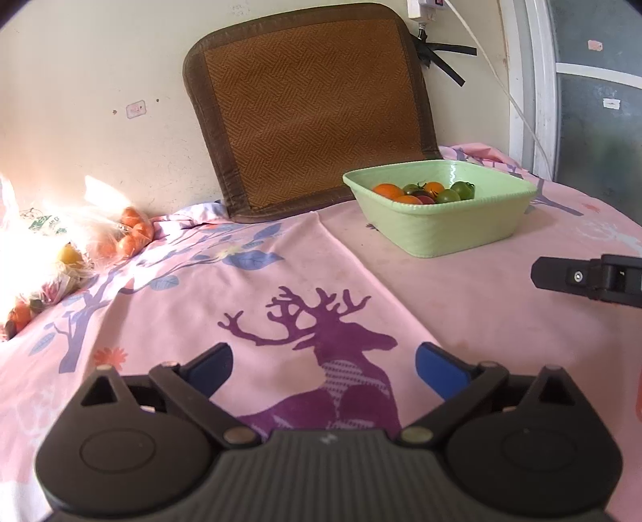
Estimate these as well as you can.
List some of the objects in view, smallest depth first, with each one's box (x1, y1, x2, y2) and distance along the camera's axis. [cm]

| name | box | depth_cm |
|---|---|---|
| light green plastic basin | [343, 160, 536, 258] | 21.6 |
| orange fruit | [372, 183, 404, 200] | 28.6 |
| green tomato | [436, 189, 461, 204] | 30.7 |
| green tomato | [451, 181, 475, 200] | 32.7 |
| orange fruit | [423, 181, 445, 199] | 33.2 |
| orange tomato | [95, 237, 117, 259] | 33.7 |
| orange tomato | [117, 234, 137, 259] | 36.1 |
| orange tomato | [130, 230, 150, 253] | 38.4 |
| orange tomato | [120, 207, 143, 228] | 39.1 |
| orange tomato | [133, 222, 154, 241] | 40.2 |
| brown woven chair | [183, 4, 441, 222] | 40.4 |
| black strap | [413, 31, 477, 86] | 41.0 |

